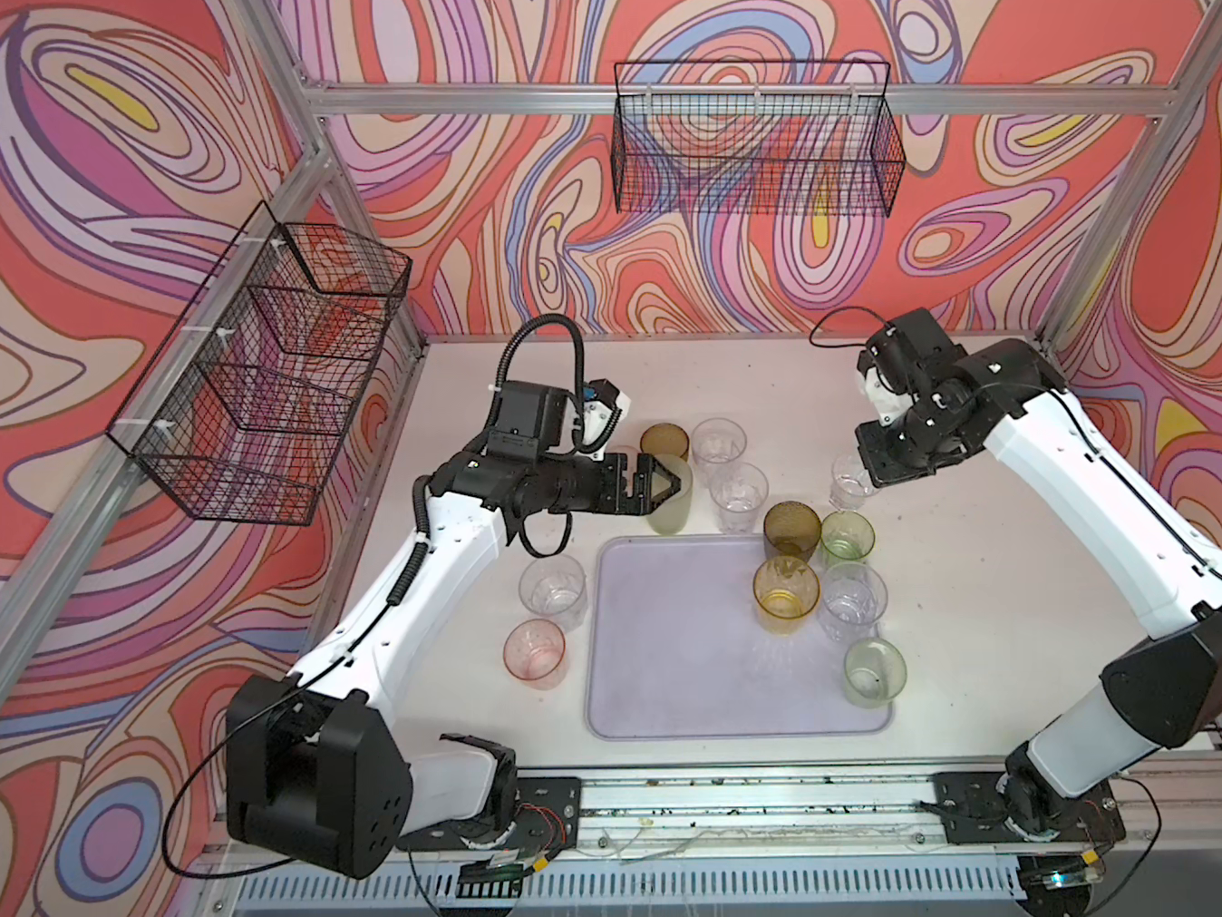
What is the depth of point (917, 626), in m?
0.910
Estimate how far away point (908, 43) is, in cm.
88.7
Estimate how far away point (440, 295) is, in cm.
119.5
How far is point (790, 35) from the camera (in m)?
0.881
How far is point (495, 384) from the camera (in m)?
0.636
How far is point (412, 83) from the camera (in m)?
0.910
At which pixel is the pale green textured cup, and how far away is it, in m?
(875, 668), 0.847 m
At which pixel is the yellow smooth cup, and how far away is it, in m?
(785, 590), 0.916 m
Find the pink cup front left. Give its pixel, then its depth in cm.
(535, 651), 86.0 cm
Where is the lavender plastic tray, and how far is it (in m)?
(680, 646), 0.870 m
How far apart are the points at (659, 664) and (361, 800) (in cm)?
48.3
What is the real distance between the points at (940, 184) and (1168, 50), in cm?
31.8
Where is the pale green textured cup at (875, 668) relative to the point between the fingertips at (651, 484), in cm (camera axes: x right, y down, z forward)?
28.2, 24.0, 4.3
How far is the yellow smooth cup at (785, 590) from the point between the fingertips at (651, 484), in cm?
26.2
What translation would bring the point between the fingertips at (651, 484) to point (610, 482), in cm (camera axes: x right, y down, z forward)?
-3.5, -1.4, -10.0
